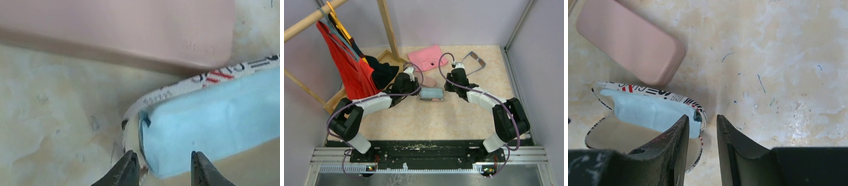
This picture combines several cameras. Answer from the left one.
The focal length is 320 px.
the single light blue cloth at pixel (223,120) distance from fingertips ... 9.2 cm
